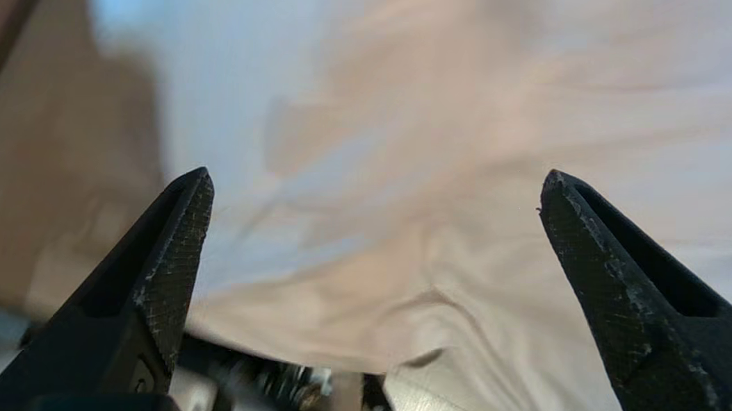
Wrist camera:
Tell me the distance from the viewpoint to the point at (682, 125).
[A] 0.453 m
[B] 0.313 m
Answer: B
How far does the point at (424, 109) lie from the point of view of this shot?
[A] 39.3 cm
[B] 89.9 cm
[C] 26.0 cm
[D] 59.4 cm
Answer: A
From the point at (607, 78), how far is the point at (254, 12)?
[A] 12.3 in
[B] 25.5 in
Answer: A
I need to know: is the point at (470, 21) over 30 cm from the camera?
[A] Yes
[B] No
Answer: A
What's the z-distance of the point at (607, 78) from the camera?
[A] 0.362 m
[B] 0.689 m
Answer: A
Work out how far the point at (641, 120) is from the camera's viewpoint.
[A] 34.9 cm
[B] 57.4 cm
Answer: A
